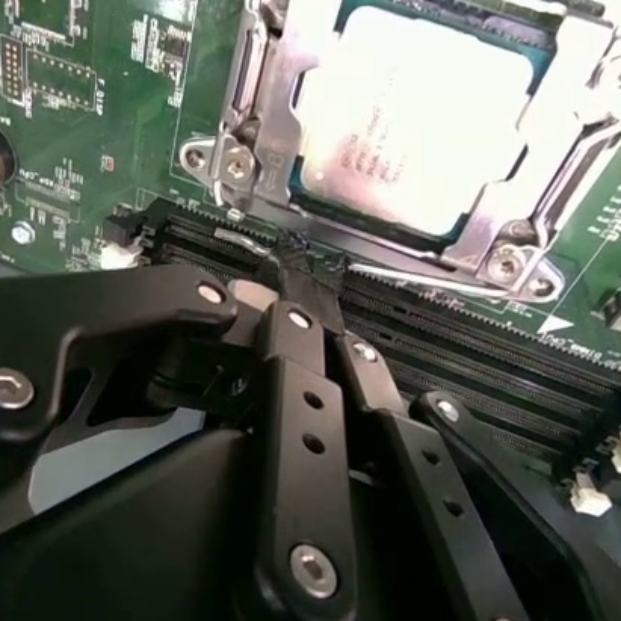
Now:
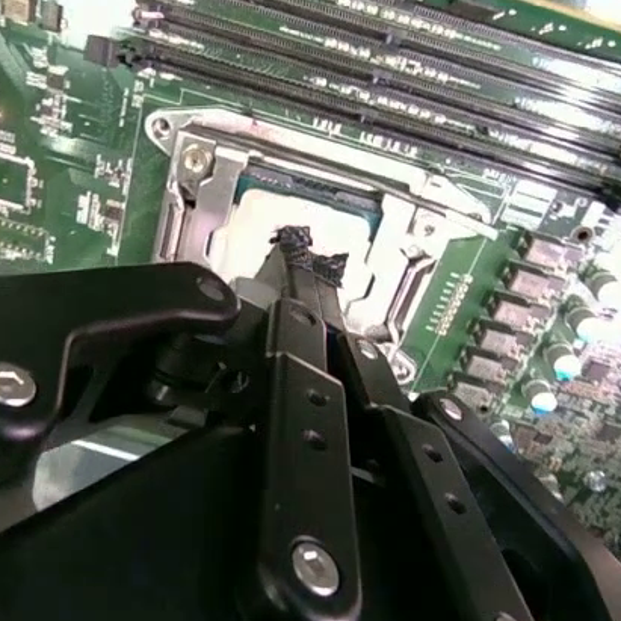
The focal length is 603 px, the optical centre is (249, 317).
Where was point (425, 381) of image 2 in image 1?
[572, 303]
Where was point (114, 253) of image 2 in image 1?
[176, 104]
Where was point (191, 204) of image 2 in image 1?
[276, 33]
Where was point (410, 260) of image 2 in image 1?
[585, 127]
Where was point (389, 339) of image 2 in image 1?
[533, 241]
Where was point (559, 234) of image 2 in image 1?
out of view
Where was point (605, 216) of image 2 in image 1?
out of view
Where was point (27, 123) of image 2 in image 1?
out of view
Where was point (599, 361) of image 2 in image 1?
out of view
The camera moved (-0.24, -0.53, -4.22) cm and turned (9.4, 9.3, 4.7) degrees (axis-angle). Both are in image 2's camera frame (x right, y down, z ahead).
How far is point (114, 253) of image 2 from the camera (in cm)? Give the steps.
In image 1: (176, 104)
Lens distortion: small
Without the rotation = (176, 104) rotated by (-9.4, -9.3, -4.7) degrees = (66, 215)
Parallax in x = 66 − 114 = -48 px
Pixels from centre = 66 − 249 = -183 px
Depth = (focal length × move right − pixels from centre × move ahead) / parallax = (603 × (-0.24) − (-183) × (-4.22)) / (-48) = (-144.72 − 772.26) / (-48) = -916.98 / (-48) = 19.1 cm
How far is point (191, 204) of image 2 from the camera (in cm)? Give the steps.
In image 1: (276, 33)
Lens distortion: small
Without the rotation = (276, 33) rotated by (-9.4, -9.3, -4.7) degrees = (161, 147)
Parallax in y = 147 − 204 = -57 px
Pixels from centre = 147 − 317 = -170 px
Depth = (focal length × move down − pixels from centre × move ahead) / parallax = (603 × (-0.53) − (-170) × (-4.22)) / (-57) = (-319.59 − 717.4) / (-57) = -1036.99 / (-57) = 18.2 cm
